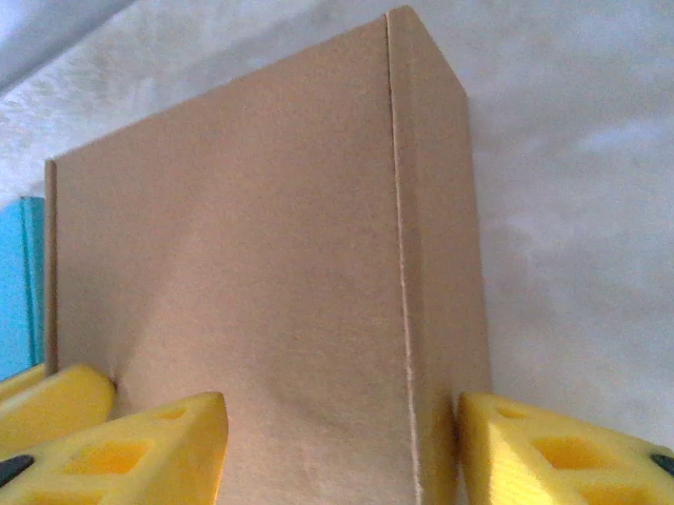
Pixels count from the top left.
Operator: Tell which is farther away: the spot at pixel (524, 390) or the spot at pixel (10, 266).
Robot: the spot at pixel (10, 266)
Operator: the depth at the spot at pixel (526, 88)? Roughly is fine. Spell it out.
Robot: twelve centimetres
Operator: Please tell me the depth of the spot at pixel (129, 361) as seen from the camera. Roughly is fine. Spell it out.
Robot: thirteen centimetres
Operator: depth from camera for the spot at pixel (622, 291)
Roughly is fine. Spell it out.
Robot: eleven centimetres
